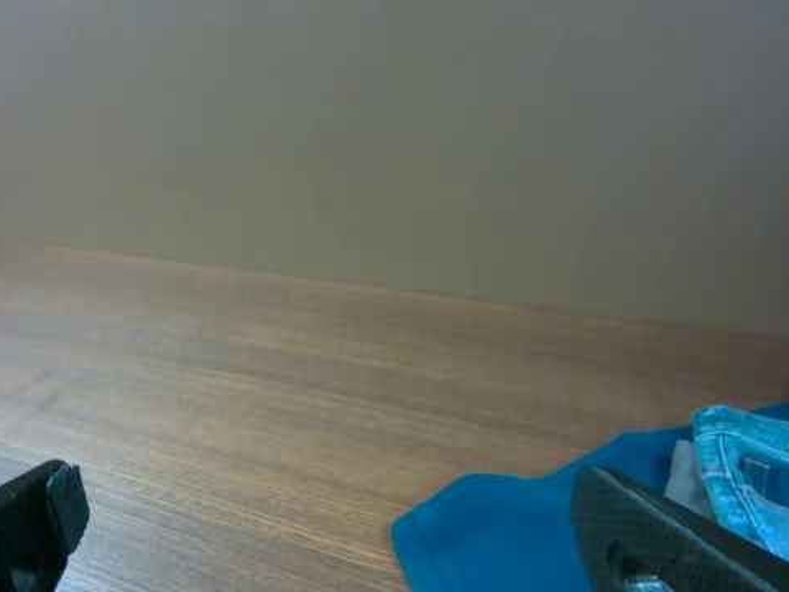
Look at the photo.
> Current distance from fingertips to the cloth at column 485, row 540?
about 24.0 cm
